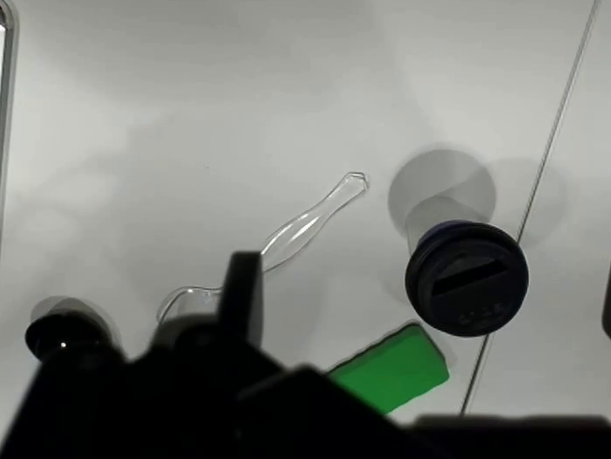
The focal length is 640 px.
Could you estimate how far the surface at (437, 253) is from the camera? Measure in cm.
40.0 cm

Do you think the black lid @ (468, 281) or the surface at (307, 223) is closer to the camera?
The black lid @ (468, 281)

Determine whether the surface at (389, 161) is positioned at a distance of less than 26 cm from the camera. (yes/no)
No

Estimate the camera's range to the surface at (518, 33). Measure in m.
0.446 m

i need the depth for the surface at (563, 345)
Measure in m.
0.552 m

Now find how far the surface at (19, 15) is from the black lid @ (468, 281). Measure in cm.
34.7 cm

